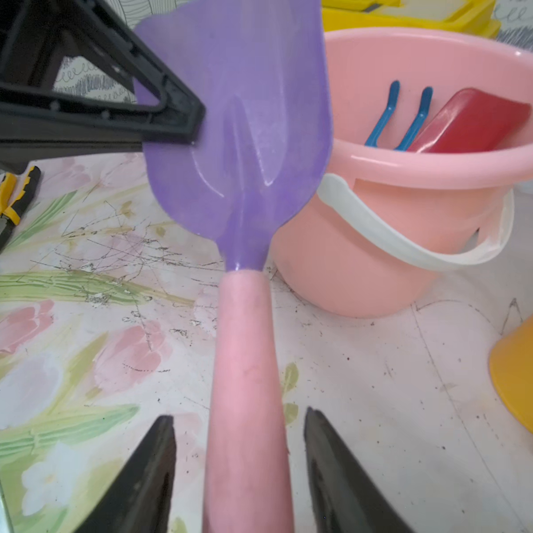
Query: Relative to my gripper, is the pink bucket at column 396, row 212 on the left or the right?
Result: right
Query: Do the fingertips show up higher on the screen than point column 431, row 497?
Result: yes
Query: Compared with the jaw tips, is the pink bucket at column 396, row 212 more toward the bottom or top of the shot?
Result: top
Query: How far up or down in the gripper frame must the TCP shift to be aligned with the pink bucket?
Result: 3.4 cm up
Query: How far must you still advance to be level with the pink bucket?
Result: 10.4 cm
